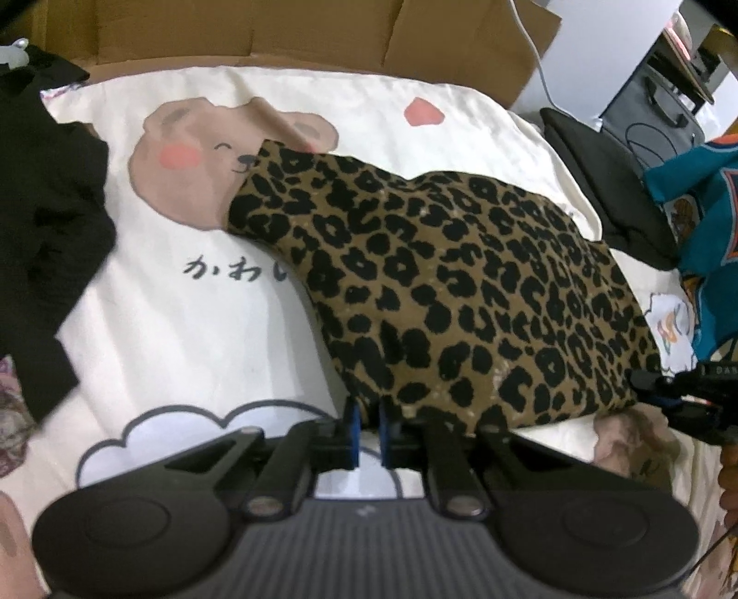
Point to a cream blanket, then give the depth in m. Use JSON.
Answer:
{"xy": [193, 314], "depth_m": 0.168}

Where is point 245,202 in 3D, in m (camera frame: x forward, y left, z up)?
(0.191, 0.078, 0.077)

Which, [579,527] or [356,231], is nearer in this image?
[579,527]

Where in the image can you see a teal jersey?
(701, 221)

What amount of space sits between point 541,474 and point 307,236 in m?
0.169

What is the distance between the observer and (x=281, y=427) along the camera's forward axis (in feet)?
0.508

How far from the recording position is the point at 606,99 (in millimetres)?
385

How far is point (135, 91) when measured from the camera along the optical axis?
0.228 metres

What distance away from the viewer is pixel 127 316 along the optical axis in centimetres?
15.5

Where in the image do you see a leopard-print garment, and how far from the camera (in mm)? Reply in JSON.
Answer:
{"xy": [452, 295], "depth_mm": 182}

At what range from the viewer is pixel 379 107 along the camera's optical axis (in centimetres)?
30.3

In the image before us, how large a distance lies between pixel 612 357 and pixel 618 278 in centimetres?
8.7

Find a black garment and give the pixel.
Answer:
(41, 221)

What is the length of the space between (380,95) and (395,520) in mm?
398

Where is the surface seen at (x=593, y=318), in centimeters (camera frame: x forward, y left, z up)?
(23.4, -18.5, 0.5)

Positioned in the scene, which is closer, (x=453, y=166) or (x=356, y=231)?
(x=356, y=231)

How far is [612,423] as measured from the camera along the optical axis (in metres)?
0.206

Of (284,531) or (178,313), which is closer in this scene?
(284,531)

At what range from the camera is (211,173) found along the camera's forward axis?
0.703ft

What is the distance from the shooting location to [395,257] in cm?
19.1

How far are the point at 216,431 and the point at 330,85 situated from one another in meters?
0.363
